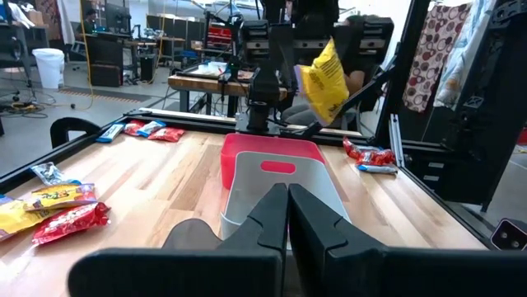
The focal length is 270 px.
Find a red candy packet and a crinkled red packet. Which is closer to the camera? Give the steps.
Red candy packet: pixel (169, 134), depth ≈ 67.8 cm
Crinkled red packet: pixel (85, 217), depth ≈ 33.5 cm
Comparison: 33.5 < 67.8
Closer: crinkled red packet
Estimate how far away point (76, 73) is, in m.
4.851
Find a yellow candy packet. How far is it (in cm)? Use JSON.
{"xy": [59, 196], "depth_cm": 36.8}
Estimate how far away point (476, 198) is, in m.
0.865
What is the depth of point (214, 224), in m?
0.381
